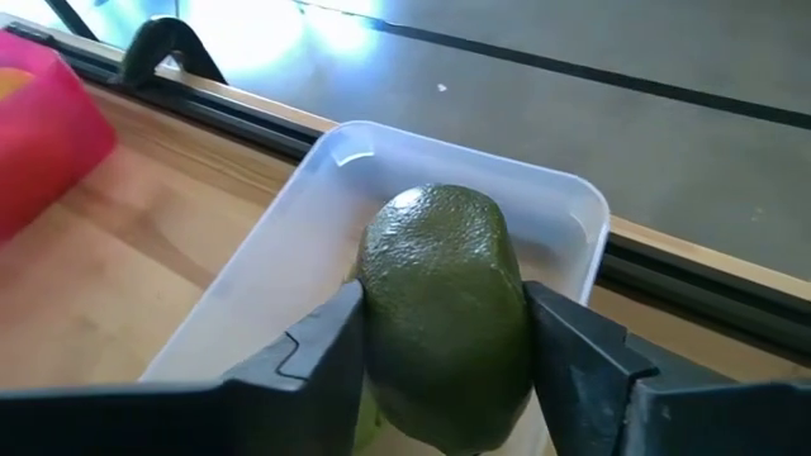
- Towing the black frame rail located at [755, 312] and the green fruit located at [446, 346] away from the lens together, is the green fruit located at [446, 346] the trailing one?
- Yes.
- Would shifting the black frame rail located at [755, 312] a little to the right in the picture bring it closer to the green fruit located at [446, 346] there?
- No.
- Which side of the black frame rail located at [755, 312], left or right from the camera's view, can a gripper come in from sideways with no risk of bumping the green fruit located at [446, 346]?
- Right.
